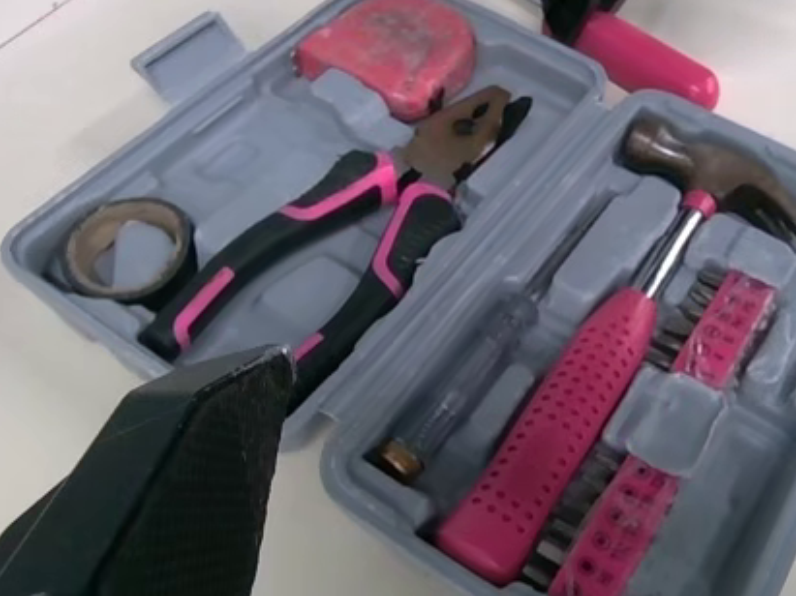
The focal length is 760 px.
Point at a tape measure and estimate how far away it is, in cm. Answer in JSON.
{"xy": [384, 49], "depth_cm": 29.4}
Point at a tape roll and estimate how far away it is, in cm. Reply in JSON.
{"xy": [124, 242], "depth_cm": 24.7}
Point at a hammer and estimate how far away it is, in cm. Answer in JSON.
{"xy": [587, 389], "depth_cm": 22.0}
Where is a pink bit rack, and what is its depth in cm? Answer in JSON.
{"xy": [723, 331], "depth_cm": 23.5}
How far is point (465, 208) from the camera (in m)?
0.266
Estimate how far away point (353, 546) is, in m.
0.202
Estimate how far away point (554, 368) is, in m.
0.226
